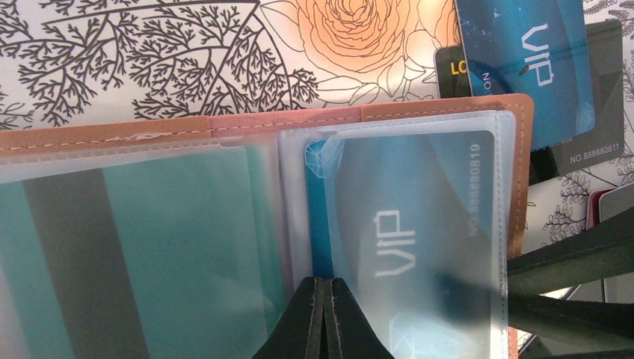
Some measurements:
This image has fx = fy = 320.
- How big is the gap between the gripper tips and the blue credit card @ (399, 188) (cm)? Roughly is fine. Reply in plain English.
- I'd put it at 4 centimetres.
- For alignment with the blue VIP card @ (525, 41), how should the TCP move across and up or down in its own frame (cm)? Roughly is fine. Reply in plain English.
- Go 7 centimetres right and 7 centimetres up.
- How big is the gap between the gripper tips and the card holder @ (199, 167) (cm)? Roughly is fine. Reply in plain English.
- I'd put it at 5 centimetres.
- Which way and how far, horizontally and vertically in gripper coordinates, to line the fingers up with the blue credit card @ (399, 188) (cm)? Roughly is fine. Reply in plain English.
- Shift 2 centimetres right and 3 centimetres up.
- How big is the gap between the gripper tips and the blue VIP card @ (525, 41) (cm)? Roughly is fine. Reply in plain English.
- I'd put it at 11 centimetres.
